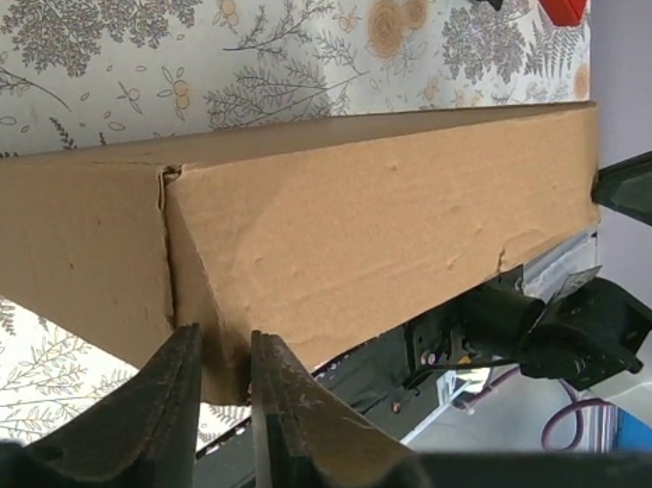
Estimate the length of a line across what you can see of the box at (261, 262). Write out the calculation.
Actual span ≈ 29.0 cm
Edge pixels: (1, 294), (593, 223)
Apparent span = √((593 − 1)² + (294 − 223)²) = 596 px
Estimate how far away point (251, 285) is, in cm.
15.8
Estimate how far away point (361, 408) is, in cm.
51.6
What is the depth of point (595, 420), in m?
0.856
